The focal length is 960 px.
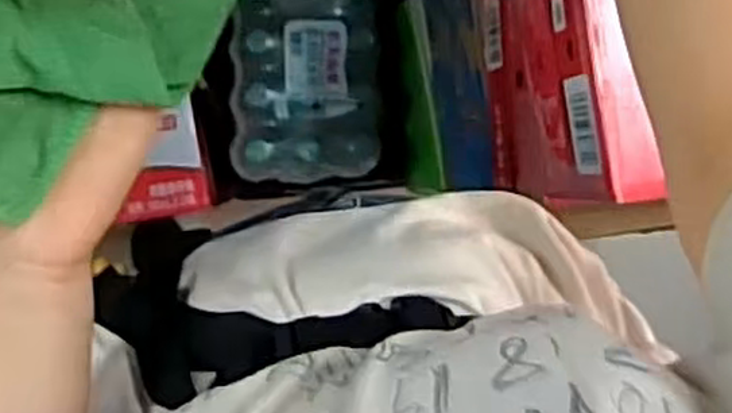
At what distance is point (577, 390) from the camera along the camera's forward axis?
0.978 ft

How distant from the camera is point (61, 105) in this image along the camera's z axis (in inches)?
15.55

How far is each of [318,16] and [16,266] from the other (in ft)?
2.343

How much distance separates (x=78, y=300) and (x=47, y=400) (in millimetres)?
44

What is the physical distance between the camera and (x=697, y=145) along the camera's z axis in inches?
15.63

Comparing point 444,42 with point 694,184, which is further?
point 444,42

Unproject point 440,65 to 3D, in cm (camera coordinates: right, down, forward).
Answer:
(8.3, -15.9, 106.7)

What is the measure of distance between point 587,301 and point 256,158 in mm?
597

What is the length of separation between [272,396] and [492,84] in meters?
0.570

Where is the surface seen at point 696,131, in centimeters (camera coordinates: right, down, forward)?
(13.4, -3.1, 39.4)

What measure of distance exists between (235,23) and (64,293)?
763 mm

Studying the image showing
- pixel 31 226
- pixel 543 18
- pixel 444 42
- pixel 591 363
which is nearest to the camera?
pixel 591 363

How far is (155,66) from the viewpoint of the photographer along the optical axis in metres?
0.392

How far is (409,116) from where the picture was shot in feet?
3.858

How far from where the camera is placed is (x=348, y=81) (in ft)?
3.498

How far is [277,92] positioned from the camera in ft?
3.449

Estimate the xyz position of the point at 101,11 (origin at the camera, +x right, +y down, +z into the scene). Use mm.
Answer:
(-105, -78, 372)

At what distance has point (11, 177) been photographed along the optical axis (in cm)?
37.5

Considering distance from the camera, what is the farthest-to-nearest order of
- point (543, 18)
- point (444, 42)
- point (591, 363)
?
point (444, 42) → point (543, 18) → point (591, 363)

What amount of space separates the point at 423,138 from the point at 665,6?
769 mm

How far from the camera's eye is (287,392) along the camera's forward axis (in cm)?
34.9

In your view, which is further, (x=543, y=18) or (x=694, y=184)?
(x=543, y=18)

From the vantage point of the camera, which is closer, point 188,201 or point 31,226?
point 31,226
